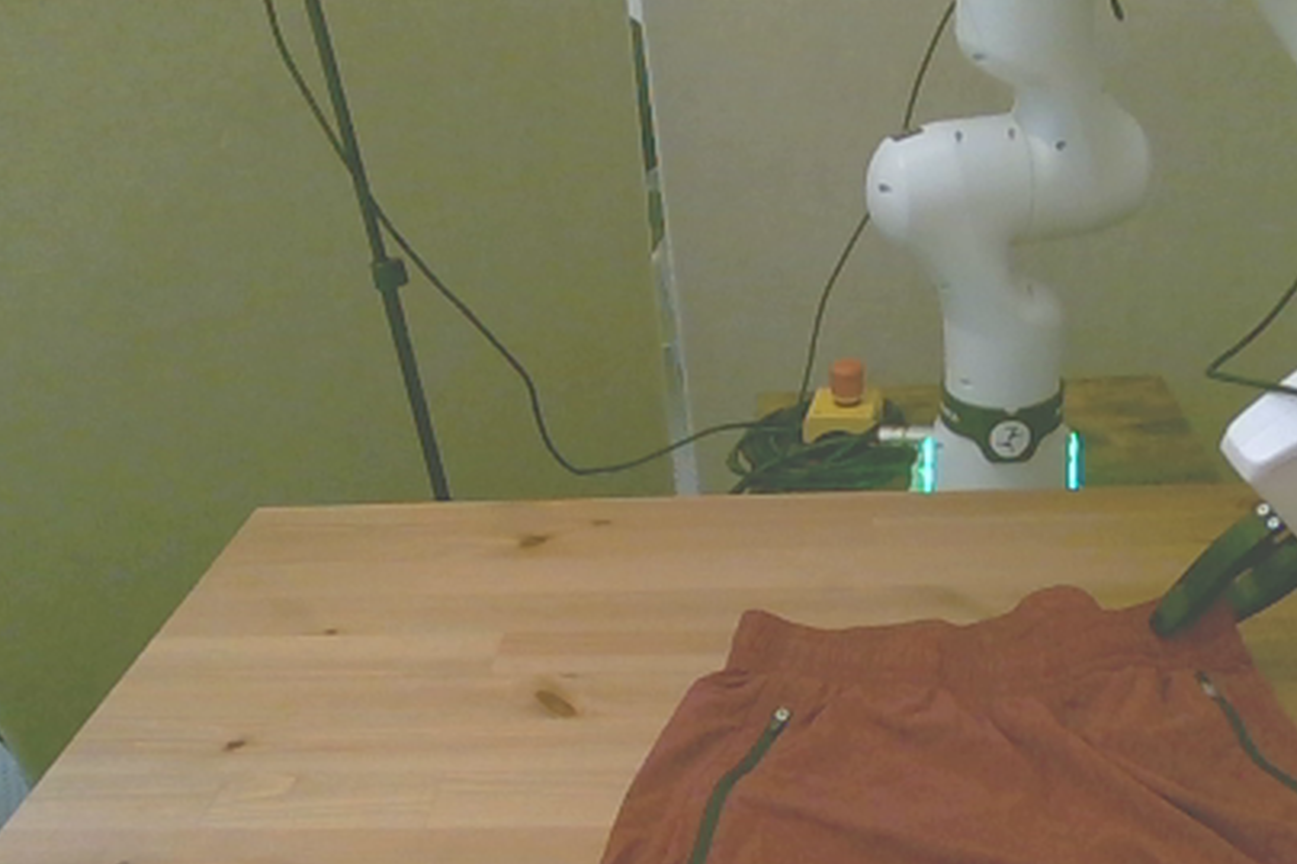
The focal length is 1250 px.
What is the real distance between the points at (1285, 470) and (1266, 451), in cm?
1.9
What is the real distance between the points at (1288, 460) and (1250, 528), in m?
0.07
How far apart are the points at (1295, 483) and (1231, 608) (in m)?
0.11
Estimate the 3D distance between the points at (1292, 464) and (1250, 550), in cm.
7.1
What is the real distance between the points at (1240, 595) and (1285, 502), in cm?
9.2
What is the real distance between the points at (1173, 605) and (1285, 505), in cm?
9.4
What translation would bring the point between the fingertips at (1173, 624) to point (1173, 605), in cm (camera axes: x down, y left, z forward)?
-1.2, 0.6, -2.1
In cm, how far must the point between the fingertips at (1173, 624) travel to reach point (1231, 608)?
3.6
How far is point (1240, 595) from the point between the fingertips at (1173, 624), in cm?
4.4
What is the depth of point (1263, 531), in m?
0.72
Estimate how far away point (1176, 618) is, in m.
0.75
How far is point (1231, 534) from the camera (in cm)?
73.9
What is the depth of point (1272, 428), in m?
0.67
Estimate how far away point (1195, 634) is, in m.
0.78
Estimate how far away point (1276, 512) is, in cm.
71.8
